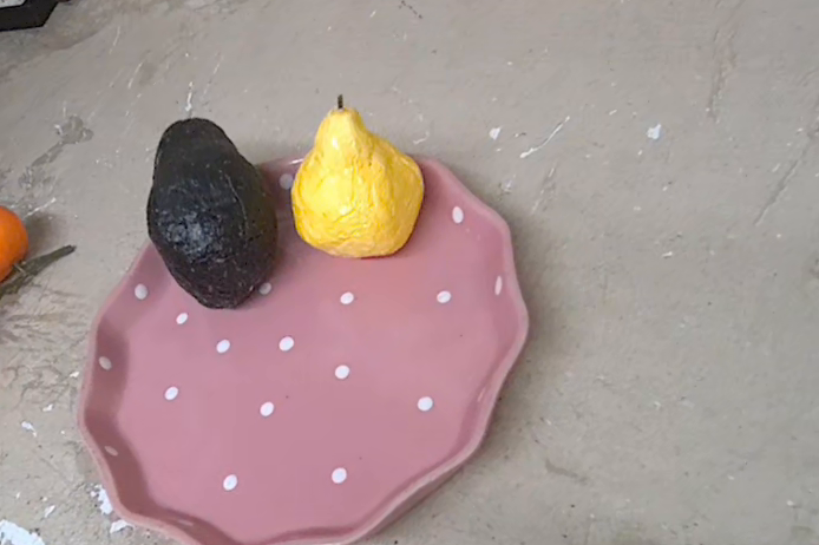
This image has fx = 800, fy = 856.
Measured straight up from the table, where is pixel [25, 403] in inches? approx. 0.0 in
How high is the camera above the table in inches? approx. 10.9 in
